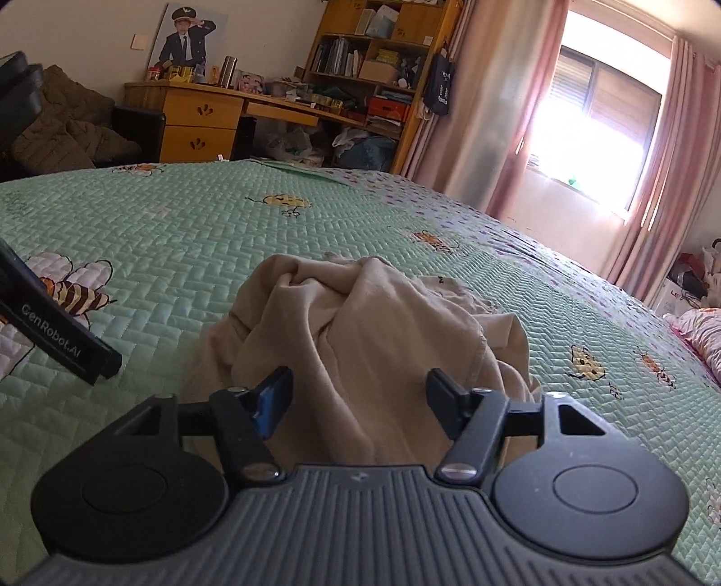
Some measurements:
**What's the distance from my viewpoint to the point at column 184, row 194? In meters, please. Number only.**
0.51

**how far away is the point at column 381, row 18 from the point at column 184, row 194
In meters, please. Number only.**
2.26

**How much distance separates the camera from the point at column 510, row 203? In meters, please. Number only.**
2.13

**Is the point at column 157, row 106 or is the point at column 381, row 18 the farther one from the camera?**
point at column 381, row 18

